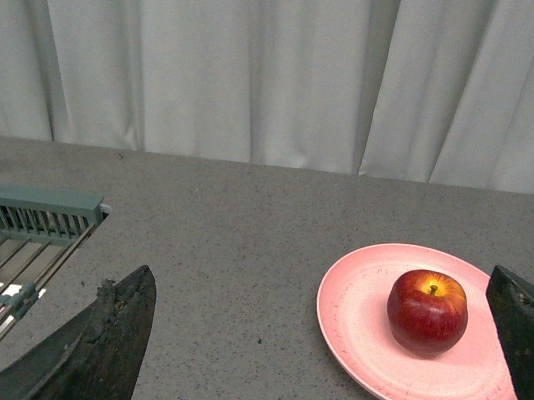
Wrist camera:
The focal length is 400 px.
> Can you tell me the distance from the gripper's fingers to the plate near (x=462, y=385)?
35.7 centimeters
> What translation of the gripper, in its own frame, lands the fingertips on the apple?
right: 12.7 centimeters, down: 19.6 centimeters and forward: 20.0 centimeters
